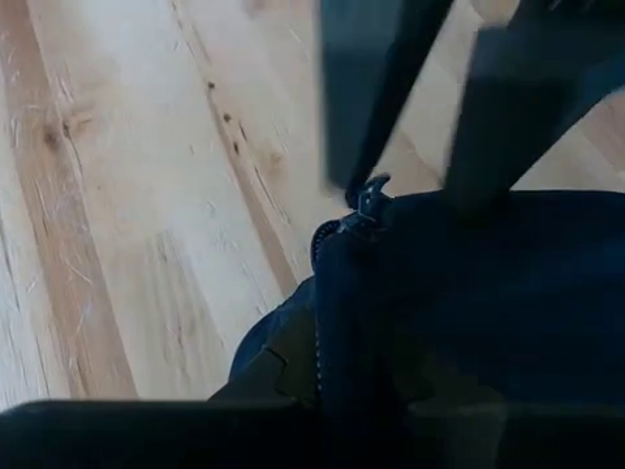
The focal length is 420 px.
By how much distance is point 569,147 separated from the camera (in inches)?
9.42

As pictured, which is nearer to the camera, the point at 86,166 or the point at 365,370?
the point at 365,370

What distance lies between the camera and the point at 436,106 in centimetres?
25.1

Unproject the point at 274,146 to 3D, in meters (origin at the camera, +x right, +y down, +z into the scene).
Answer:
(-0.022, -0.050, 0.242)

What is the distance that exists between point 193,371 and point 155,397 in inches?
0.80

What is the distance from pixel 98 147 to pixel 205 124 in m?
0.064

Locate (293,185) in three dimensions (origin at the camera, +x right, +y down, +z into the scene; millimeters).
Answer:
(-11, -27, 232)

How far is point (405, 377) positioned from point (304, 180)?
17.8 cm

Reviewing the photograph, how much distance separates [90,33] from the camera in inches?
11.02

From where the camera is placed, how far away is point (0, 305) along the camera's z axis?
8.12 inches

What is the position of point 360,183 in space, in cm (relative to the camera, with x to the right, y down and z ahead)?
(1.2, -1.3, 11.0)

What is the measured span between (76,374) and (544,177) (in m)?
0.259

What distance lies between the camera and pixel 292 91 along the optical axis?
25.7cm

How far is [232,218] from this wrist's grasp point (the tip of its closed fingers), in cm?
12.8

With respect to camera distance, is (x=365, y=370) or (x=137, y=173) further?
(x=137, y=173)

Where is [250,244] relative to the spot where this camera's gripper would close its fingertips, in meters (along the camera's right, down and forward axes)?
(-0.037, -0.015, 0.109)

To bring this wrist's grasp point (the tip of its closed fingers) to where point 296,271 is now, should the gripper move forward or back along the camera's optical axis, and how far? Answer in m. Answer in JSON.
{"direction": "forward", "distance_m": 0.103}

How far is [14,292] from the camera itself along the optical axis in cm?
20.9

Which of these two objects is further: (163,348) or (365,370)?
(163,348)

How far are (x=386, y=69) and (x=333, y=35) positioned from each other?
0.066 feet

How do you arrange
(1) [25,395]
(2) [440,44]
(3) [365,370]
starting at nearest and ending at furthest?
(3) [365,370], (1) [25,395], (2) [440,44]

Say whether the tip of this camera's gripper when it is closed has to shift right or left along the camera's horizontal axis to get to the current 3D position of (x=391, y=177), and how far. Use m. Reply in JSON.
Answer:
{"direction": "right", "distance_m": 0.037}

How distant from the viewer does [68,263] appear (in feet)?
0.705

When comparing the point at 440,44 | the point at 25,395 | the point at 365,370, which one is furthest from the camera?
the point at 440,44

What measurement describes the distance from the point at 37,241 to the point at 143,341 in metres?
0.085

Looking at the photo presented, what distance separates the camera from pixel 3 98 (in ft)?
0.851

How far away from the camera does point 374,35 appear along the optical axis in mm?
96
